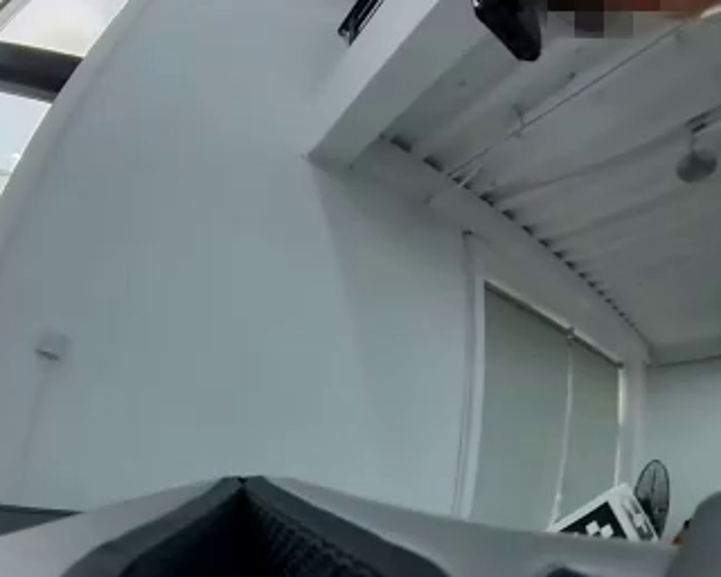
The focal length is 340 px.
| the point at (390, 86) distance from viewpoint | 130.3 centimetres. |
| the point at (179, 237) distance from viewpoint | 115.8 centimetres. |
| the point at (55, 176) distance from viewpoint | 90.5 centimetres. |
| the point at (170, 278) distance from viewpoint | 109.8 centimetres. |
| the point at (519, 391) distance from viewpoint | 256.8 centimetres. |
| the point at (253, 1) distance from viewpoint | 185.0 centimetres. |
